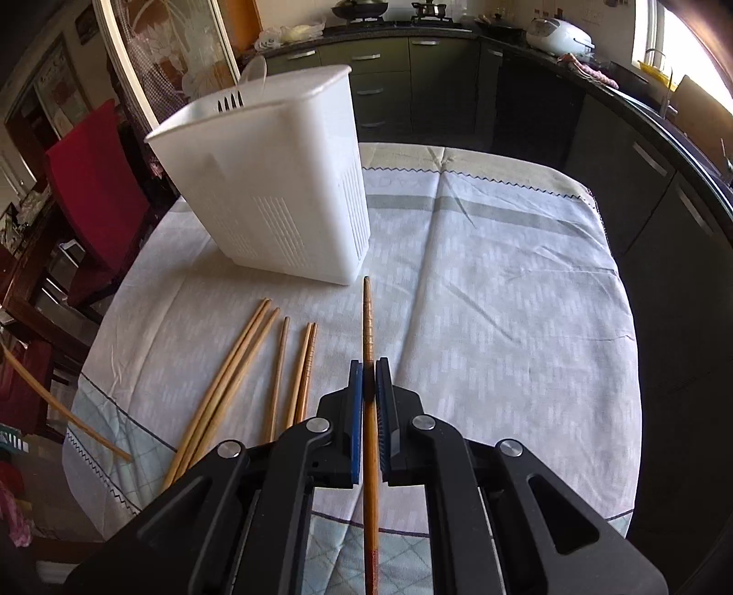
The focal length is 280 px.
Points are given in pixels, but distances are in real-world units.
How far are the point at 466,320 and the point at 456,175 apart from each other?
18.8 centimetres

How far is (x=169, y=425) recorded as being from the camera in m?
0.18

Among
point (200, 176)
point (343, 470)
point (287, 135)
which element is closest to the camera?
point (343, 470)

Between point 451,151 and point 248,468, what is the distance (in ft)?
1.27

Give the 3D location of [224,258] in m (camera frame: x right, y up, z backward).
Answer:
(-0.148, 0.046, -0.273)

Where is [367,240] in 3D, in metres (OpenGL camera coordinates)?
(0.003, 0.052, -0.233)

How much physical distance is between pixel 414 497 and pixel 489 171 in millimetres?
344

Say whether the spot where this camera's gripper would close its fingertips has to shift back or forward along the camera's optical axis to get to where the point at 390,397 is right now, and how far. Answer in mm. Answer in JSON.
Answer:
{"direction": "back", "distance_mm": 37}

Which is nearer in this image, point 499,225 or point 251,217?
point 251,217

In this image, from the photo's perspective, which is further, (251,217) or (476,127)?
(476,127)

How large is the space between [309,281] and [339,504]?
0.586 feet

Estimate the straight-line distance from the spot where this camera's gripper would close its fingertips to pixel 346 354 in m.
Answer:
0.08

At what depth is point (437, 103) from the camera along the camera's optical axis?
1.32m

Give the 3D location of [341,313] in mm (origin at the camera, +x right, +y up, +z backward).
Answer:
(-18, -9, -222)

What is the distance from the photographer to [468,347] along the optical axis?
0.19 m

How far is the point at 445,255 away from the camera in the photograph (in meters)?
0.24

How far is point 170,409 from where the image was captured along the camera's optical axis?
0.634 feet

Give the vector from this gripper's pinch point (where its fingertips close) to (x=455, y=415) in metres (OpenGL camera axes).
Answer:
(0.060, -0.039, -0.041)

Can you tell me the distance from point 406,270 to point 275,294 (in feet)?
0.38

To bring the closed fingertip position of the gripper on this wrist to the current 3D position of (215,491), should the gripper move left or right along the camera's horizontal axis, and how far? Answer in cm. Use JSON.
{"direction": "left", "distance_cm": 3.6}

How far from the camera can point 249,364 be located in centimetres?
20.8

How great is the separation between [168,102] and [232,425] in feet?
3.84

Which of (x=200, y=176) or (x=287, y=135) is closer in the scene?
(x=287, y=135)

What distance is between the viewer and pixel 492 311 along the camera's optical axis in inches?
8.09

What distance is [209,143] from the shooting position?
12.3 cm

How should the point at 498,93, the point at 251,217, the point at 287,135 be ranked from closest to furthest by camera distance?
the point at 287,135
the point at 251,217
the point at 498,93

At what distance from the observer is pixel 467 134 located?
1.50 m
